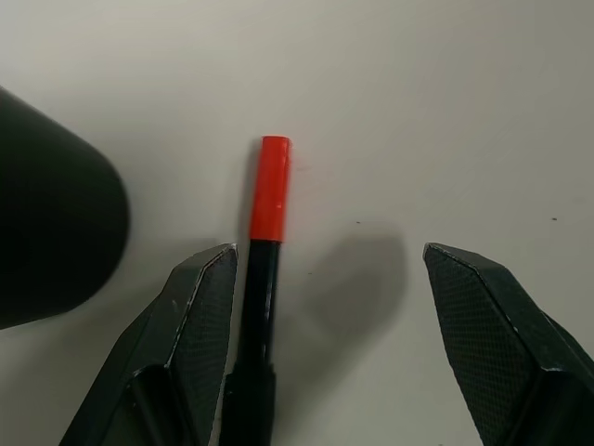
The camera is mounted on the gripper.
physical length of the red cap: 3.3 centimetres
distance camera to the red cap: 11.4 centimetres
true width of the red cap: 1.0 centimetres
